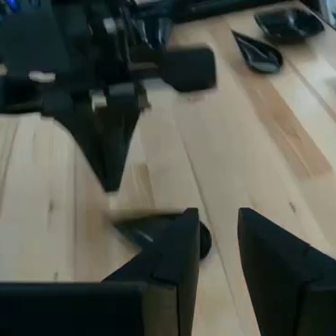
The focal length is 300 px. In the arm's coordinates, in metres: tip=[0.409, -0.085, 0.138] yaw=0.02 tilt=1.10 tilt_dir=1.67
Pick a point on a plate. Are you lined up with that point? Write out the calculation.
Plate: at (136, 230)
Where the gripper would land if it went straight down: (239, 333)
Offset right in the image ≈ -0.082 m
Offset up in the image ≈ 0.087 m
Image right, in the arm's axes = (cos(yaw), sin(yaw)) = (cos(0.02), sin(0.02)) = (1.000, 0.020)
Image up, in the arm's axes = (-sin(yaw), cos(yaw)) = (-0.020, 1.000)
Move = offset right × image right + offset up × image up = -0.082 × (1.000, 0.020) + 0.087 × (-0.020, 1.000) = (-0.084, 0.085) m
New position = tip + move = (0.409, -0.085) + (-0.084, 0.085) = (0.325, 0.000) m
Distance to move = √((-0.084)² + 0.085²) = 0.120 m
Lined up (within 0.02 m)? 0.120 ≥ 0.02, so no
